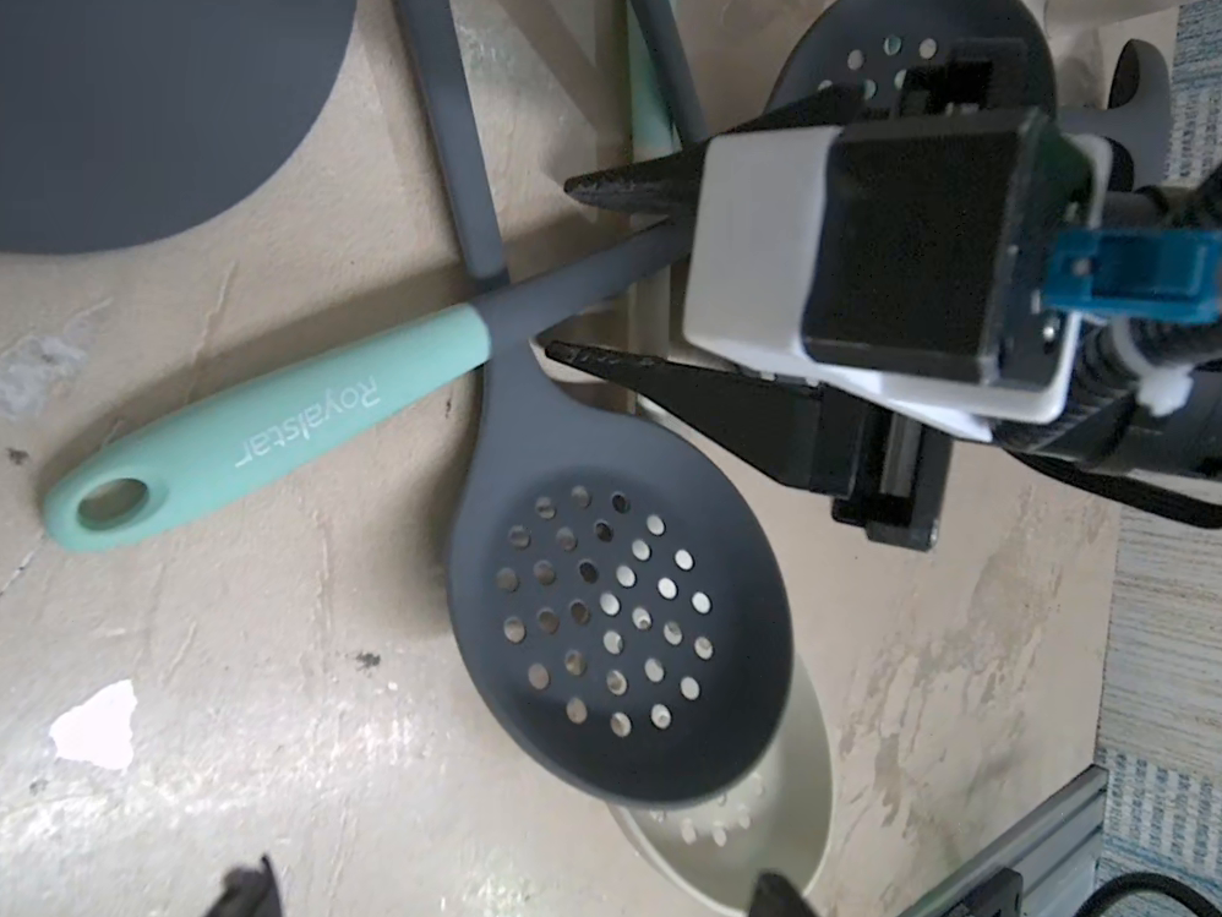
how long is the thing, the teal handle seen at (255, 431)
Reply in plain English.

Somewhere around 0.101 m.

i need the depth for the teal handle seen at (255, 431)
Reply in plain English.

I'd estimate 0.169 m.

